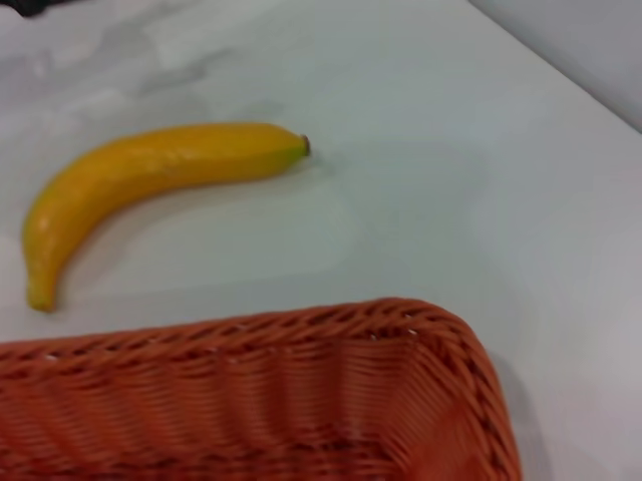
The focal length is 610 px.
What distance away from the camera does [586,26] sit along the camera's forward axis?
397 millimetres

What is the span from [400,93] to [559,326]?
0.19 meters

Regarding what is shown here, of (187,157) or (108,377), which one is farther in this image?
(187,157)

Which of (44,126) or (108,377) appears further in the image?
(44,126)

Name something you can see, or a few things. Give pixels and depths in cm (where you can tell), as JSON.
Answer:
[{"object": "basket", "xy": [252, 402]}, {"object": "banana", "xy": [151, 165], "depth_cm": 36.5}]

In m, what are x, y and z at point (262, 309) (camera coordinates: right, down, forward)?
(-0.038, 0.039, 0.351)

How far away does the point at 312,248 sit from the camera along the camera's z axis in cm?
36.9

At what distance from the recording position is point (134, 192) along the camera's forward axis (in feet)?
1.23

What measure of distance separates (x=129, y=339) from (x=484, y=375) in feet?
0.48

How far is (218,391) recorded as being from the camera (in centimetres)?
26.8

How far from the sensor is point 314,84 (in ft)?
1.43

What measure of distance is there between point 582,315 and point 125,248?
271 millimetres

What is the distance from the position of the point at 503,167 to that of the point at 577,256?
0.240 ft

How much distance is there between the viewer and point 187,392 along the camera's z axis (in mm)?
268

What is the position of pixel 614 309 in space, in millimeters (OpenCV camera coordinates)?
(157, 37, 337)

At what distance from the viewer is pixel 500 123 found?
0.41 meters

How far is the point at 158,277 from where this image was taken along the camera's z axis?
1.207 ft
